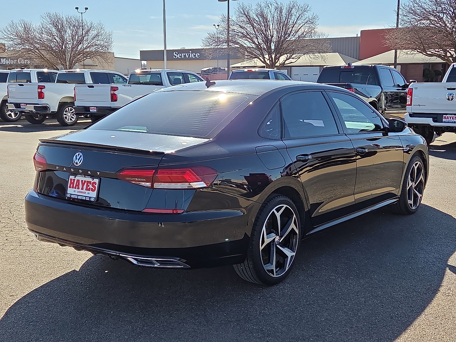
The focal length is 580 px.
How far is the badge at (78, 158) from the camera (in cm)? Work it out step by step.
Edge pixels: (78, 151), (78, 166)
True span ≈ 9.3 cm
Apparent span = 166 - 151 = 15 px
Distance from the camera = focal length · true span / apparent span = 580 · 9.3 / 15 = 359.6 cm
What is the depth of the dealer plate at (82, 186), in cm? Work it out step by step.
Edge pixels: (67, 186), (97, 190)
True span ≈ 20.2 cm
Apparent span = √((97 - 67)² + (190 - 186)²) = 30 px
Distance from the camera = focal length · true span / apparent span = 580 · 20.2 / 30 = 390.5 cm
